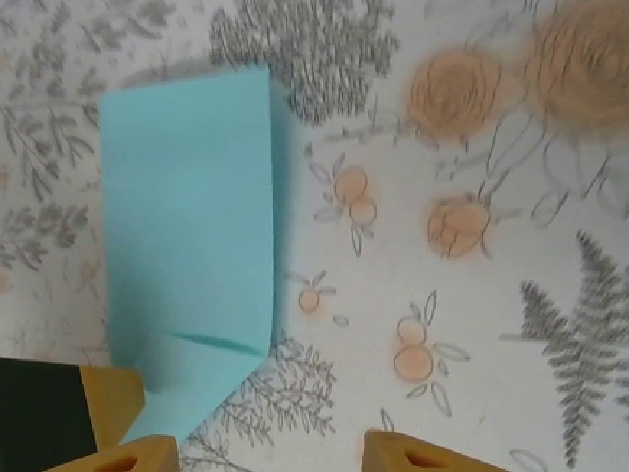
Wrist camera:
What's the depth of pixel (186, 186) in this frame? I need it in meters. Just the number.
0.229
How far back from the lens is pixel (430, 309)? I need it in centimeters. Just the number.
17.6
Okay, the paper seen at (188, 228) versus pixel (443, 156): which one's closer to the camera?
pixel (443, 156)
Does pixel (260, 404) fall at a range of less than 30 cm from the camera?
yes
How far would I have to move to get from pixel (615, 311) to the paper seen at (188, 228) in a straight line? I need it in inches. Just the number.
6.0
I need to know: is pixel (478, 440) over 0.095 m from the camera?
yes
